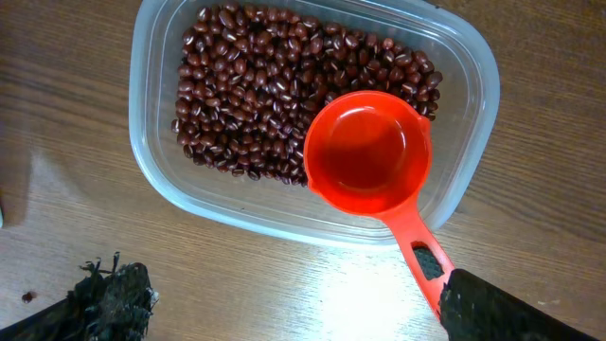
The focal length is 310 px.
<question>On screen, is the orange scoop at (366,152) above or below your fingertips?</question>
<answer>Above.</answer>
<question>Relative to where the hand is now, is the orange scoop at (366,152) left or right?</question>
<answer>Right.</answer>
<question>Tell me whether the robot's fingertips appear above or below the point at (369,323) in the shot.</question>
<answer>Above.</answer>
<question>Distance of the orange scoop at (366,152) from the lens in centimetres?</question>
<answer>15.7 centimetres.</answer>
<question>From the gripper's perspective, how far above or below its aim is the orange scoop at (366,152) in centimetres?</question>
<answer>1.4 centimetres up.</answer>
